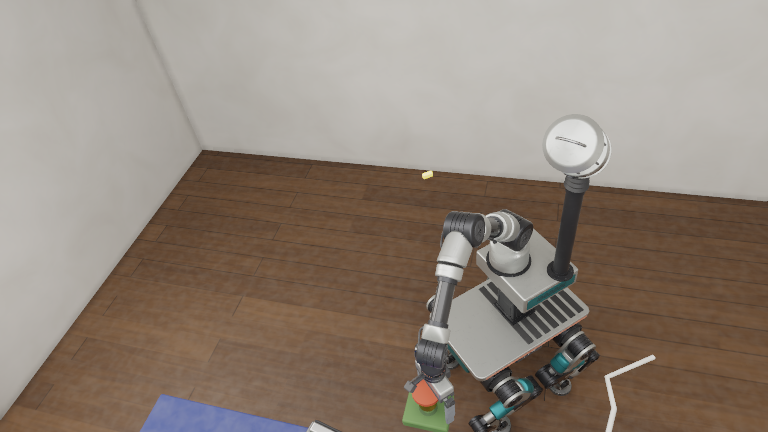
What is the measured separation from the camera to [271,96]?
3499 millimetres

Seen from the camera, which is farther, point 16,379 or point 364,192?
point 364,192

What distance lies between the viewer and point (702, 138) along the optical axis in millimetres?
2917

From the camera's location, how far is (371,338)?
2772mm

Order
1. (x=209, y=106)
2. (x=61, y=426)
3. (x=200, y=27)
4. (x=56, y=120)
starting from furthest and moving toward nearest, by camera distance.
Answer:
(x=209, y=106) > (x=200, y=27) > (x=56, y=120) > (x=61, y=426)

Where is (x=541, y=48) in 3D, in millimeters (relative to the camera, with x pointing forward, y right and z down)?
(2789, 804, -855)

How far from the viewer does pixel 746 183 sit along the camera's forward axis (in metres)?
3.05

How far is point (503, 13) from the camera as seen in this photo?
2.71 meters

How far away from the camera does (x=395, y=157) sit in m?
3.60

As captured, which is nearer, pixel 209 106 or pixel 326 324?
pixel 326 324

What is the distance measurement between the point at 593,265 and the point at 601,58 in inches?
42.22

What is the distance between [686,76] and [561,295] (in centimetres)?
135.9

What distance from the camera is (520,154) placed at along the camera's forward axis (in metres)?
3.31

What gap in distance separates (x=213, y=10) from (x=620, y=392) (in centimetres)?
291.9

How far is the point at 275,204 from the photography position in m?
3.54

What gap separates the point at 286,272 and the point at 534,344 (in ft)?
5.10

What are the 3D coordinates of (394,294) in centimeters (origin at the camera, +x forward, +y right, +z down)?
(294.4, 5.7, 42.3)

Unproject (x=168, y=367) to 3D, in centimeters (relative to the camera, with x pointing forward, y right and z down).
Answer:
(279.0, -110.0, 77.4)

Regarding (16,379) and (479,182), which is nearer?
(16,379)

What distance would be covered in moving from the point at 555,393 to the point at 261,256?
5.851 ft

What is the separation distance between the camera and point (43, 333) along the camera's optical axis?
287.7 centimetres

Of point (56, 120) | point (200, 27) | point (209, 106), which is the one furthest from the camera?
point (209, 106)

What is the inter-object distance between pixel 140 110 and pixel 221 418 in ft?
7.53
